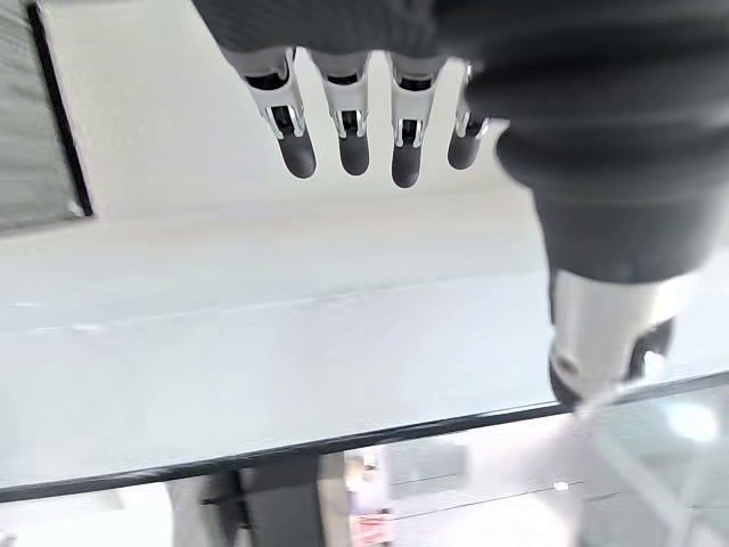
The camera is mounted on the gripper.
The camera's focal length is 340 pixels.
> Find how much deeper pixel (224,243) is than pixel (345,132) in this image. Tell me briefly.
Around 403 mm deeper.
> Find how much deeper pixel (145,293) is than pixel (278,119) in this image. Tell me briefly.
Around 412 mm deeper.
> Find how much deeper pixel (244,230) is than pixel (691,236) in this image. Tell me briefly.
Around 492 mm deeper.
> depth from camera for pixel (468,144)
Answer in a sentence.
It's 175 mm away.
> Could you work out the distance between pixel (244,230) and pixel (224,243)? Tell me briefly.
Approximately 37 mm.
